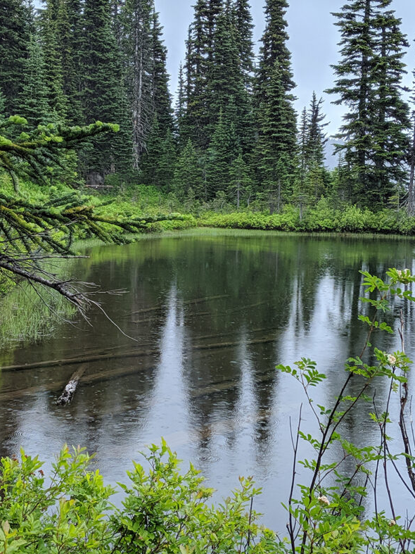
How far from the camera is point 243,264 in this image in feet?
76.0

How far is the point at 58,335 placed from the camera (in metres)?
11.2

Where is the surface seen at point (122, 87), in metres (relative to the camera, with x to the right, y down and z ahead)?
(-7.97, -17.81, 47.91)

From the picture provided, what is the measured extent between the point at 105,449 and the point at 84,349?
13.7 feet

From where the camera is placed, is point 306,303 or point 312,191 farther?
point 312,191

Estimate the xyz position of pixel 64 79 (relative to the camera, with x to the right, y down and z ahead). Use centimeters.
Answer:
(-1209, -1671, 4280)

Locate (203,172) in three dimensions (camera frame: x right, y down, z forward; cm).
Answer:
(-38, -990, 4894)

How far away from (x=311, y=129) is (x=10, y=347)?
50.6 m

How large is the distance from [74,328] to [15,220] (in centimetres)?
868

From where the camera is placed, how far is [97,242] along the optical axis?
29688 millimetres

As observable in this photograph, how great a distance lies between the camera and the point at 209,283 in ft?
60.0

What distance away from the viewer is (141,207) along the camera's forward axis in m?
43.6

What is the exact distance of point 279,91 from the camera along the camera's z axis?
152 feet

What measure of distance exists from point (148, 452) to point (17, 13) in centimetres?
3954

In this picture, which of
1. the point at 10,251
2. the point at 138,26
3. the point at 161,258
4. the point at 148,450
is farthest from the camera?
the point at 138,26

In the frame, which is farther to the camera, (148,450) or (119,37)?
(119,37)

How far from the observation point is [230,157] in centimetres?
4943

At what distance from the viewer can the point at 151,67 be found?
175 feet

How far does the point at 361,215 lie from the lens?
3890 centimetres

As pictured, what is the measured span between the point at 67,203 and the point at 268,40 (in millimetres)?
51664

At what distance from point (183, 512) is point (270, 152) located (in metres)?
45.5

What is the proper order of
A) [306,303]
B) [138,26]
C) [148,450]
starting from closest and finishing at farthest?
[148,450] → [306,303] → [138,26]

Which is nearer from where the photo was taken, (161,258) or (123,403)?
(123,403)
